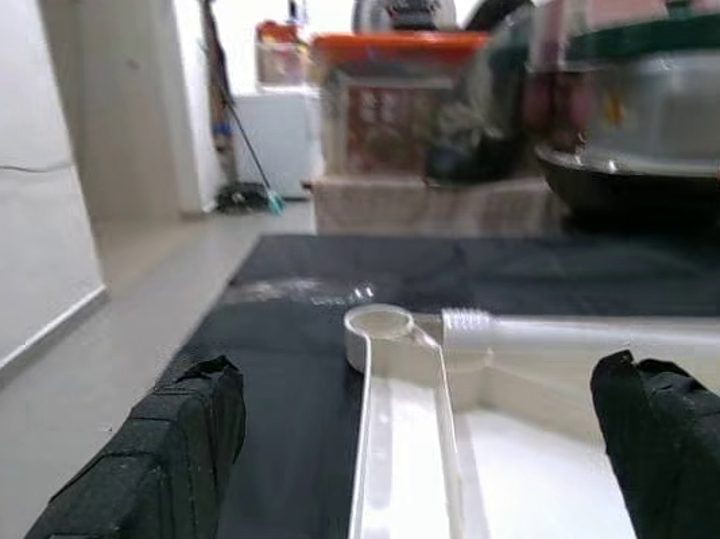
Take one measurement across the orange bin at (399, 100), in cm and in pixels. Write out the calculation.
Real size ≈ 25.6 cm
Endpoints: (399, 33), (399, 174)
Size in the image = 174 − 33 = 141 px
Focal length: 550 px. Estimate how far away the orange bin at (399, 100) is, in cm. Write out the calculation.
Distance from the camera = focal length × real size / size in the image = 550 × 25.6 / 141 = 99.9 cm
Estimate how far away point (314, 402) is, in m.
0.376
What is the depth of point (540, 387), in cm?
35.1
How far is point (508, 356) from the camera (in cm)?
35.9
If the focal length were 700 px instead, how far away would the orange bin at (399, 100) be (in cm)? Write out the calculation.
Distance from the camera = focal length × real size / size in the image = 700 × 25.6 / 141 = 127.1 cm
